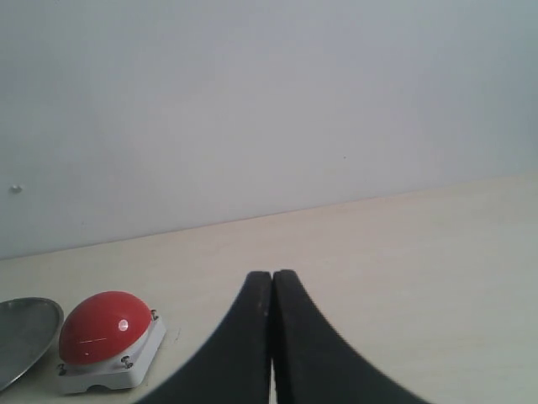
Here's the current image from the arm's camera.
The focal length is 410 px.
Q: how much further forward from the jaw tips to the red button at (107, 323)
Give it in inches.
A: 9.3in
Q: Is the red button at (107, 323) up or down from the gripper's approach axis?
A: down
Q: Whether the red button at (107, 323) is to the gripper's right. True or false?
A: false
